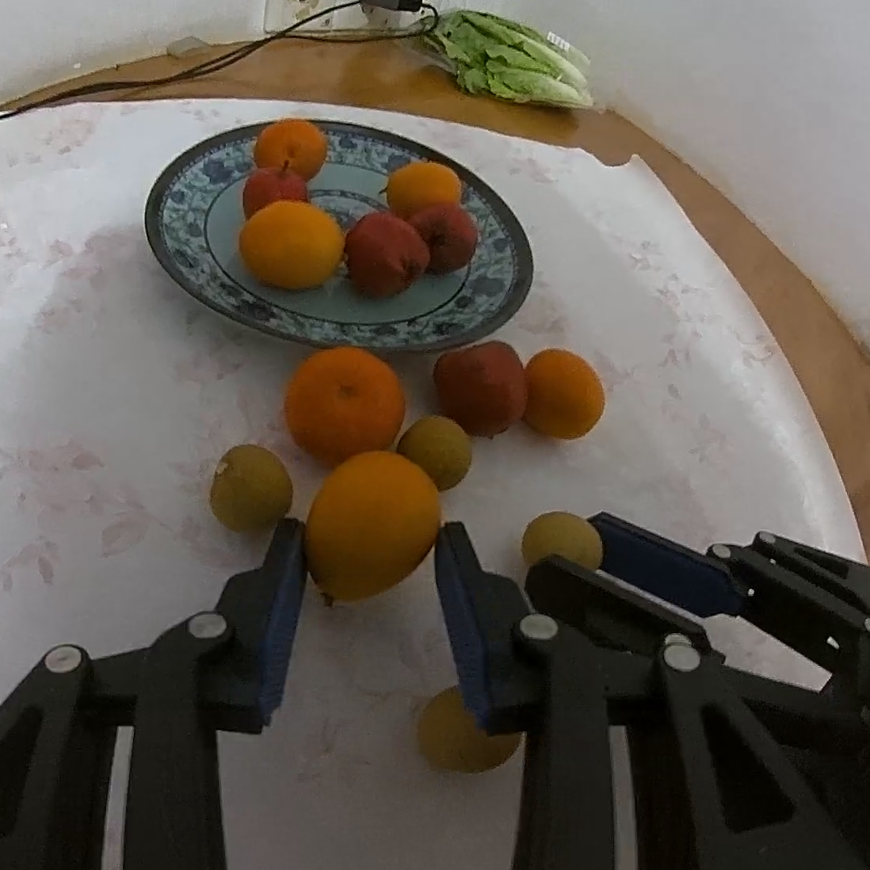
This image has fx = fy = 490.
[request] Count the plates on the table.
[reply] One plate.
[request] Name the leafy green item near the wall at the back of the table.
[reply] It is a head of leafy lettuce.
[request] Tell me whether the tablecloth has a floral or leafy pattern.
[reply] Yes, it does.
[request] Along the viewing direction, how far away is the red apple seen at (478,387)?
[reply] 6.0 in.
